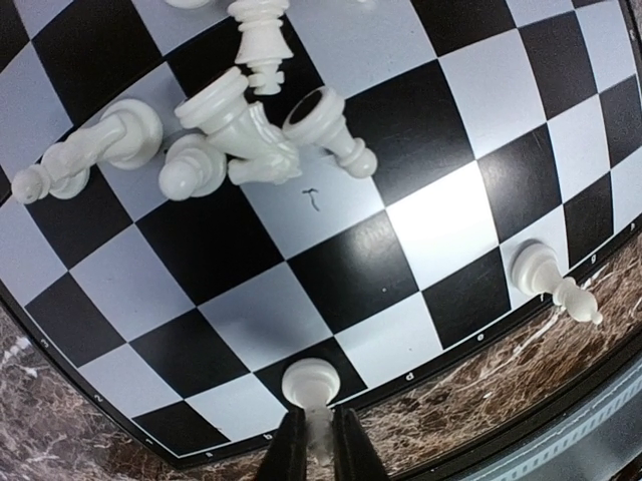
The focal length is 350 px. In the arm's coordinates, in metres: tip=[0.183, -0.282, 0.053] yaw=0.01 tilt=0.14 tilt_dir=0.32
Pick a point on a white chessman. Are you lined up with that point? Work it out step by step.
White chessman: at (58, 170)
Where the gripper would land: (320, 424)
Offset right in the image: about -0.049 m
Offset up in the image: about 0.078 m
Image right, in the arm's axes = (cos(yaw), sin(yaw)) = (cos(0.01), sin(0.01)) = (1.000, 0.010)
Image up, in the arm's axes = (-sin(yaw), cos(yaw)) = (-0.010, 1.000)
Move = offset right * image right + offset up * image up = -0.049 * (1.000, 0.010) + 0.078 * (-0.010, 1.000) = (-0.050, 0.078) m
Target = tip + move = (0.183, -0.282) + (-0.050, 0.078) = (0.133, -0.204) m
Length of the move = sqrt((-0.050)^2 + 0.078^2) = 0.093 m
Lined up (within 0.02 m)? 0.093 >= 0.02, so no
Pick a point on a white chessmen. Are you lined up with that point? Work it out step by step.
White chessmen: at (536, 275)
Where the gripper would land: (320, 424)
Offset right in the image: about 0.076 m
Offset up in the image: about 0.035 m
Image right, in the arm's axes = (cos(yaw), sin(yaw)) = (cos(0.01), sin(0.01)) = (1.000, 0.010)
Image up, in the arm's axes = (-sin(yaw), cos(yaw)) = (-0.010, 1.000)
Move = offset right * image right + offset up * image up = 0.076 * (1.000, 0.010) + 0.035 * (-0.010, 1.000) = (0.076, 0.036) m
Target = tip + move = (0.183, -0.282) + (0.076, 0.036) = (0.259, -0.246) m
Length of the move = sqrt(0.076^2 + 0.036^2) = 0.084 m
Lined up (within 0.02 m)? 0.084 >= 0.02, so no
